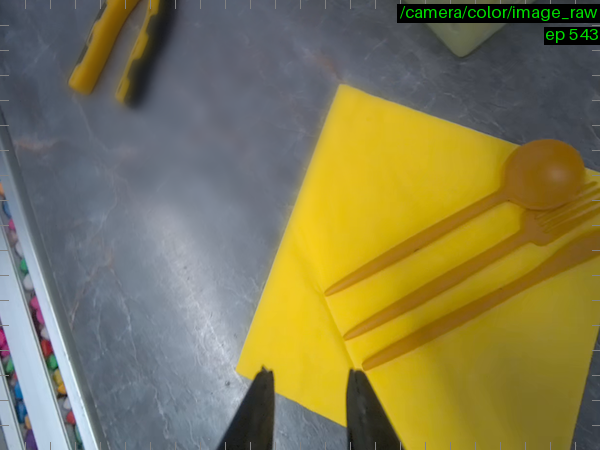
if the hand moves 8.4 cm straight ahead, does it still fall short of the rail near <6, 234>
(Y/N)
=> Y.
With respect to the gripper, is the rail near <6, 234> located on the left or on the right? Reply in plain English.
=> For the rail near <6, 234>, it's left.
